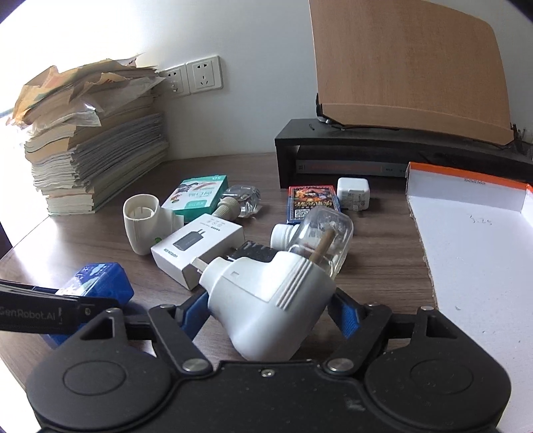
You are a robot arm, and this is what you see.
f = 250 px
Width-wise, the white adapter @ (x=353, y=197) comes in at 4.1 centimeters.
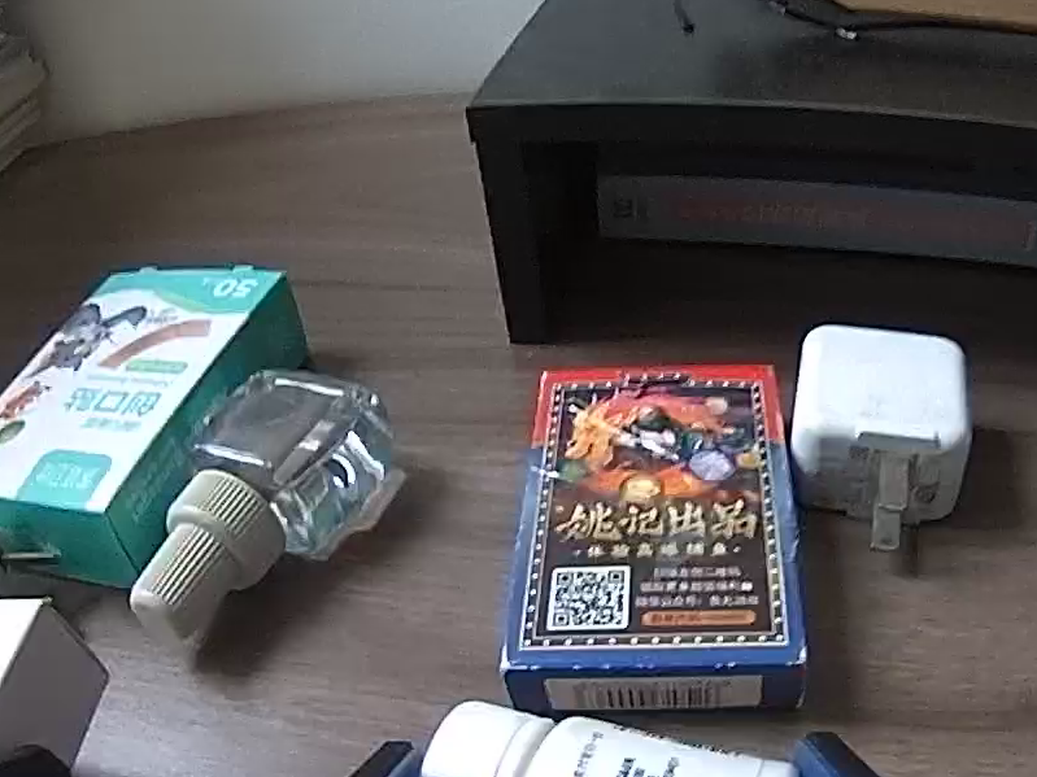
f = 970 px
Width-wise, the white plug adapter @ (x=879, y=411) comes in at 4.1 centimeters.
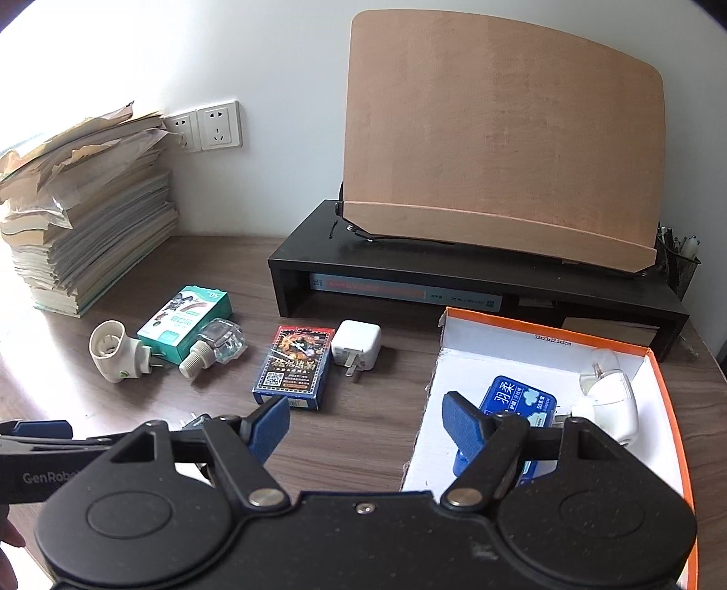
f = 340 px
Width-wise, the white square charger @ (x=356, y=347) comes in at 4.5 centimeters.
